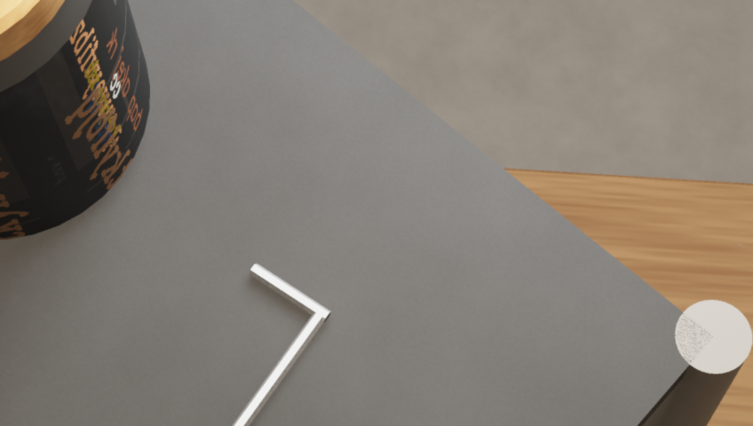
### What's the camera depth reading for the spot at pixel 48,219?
507 millimetres

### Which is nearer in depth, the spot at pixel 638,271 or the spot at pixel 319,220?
The spot at pixel 319,220

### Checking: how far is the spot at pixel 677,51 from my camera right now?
2030 millimetres

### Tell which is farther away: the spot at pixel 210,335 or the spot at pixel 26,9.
The spot at pixel 210,335

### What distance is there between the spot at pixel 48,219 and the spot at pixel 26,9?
99 millimetres

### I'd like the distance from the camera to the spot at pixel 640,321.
507 millimetres

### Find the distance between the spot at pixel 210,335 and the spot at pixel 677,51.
1578 millimetres

